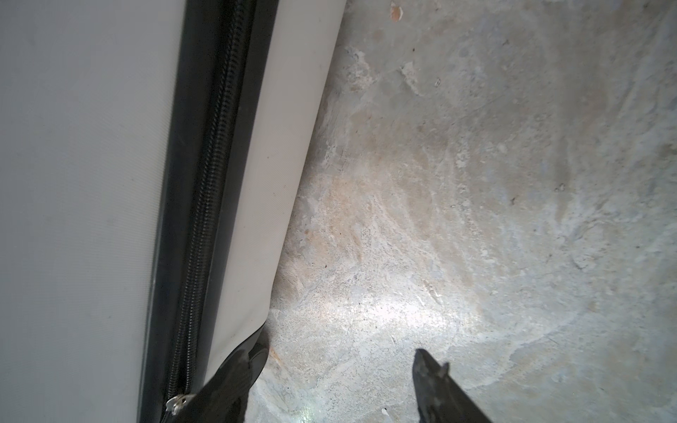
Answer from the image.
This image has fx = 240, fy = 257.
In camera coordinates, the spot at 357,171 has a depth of 20 cm.
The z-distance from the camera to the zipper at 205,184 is 10 cm.
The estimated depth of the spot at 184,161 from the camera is 9 cm.
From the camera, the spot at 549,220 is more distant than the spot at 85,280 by 6 cm.
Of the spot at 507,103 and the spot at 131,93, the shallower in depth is the spot at 131,93.
